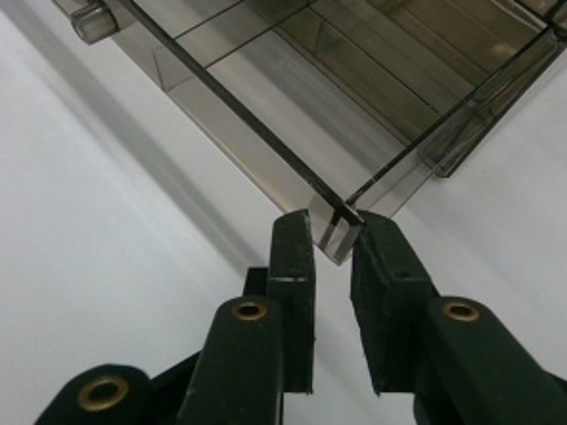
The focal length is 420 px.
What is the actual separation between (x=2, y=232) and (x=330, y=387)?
118mm

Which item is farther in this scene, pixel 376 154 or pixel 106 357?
pixel 376 154

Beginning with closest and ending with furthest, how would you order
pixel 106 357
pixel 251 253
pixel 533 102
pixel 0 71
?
pixel 106 357
pixel 251 253
pixel 0 71
pixel 533 102

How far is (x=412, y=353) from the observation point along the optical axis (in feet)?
0.238

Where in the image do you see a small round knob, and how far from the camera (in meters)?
(90,22), 0.110 meters

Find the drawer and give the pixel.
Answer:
[387, 75]

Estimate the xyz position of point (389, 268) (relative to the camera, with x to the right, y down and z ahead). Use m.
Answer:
(0.019, 0.010, 0.072)

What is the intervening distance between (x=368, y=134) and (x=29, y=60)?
143mm

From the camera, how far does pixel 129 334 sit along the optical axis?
0.426 ft

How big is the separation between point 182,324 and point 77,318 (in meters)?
0.032

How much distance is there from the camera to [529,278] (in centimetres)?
15.7

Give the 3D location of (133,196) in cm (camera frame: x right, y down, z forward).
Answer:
(-5.4, -0.6, 15.1)

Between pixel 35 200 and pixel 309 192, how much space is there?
0.110m

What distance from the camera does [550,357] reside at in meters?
0.144

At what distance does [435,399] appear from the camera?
0.064 m

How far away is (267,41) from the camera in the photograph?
0.196m

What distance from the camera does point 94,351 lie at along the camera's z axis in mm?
126

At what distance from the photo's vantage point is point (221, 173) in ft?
0.526

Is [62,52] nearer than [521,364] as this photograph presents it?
No
